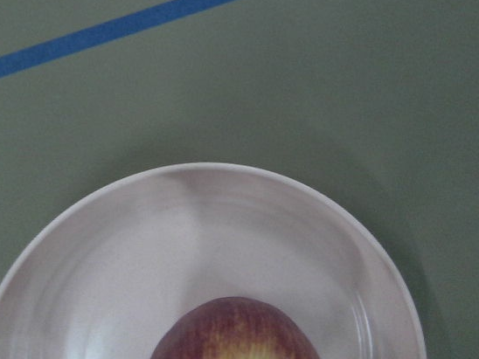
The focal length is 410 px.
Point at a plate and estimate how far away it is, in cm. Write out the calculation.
Pixel: (171, 238)
Opposite edges: (16, 260), (391, 260)
Apparent size = 391 - 16 = 375 px
Actual size ≈ 16.4 cm
Distance from the camera = focal length * actual size / apparent size = 410 * 16.4 / 375 = 17.9 cm
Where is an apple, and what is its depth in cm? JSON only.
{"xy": [235, 327], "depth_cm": 14.9}
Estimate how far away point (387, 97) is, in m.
0.208
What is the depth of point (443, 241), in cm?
20.9
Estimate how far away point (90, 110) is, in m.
0.202
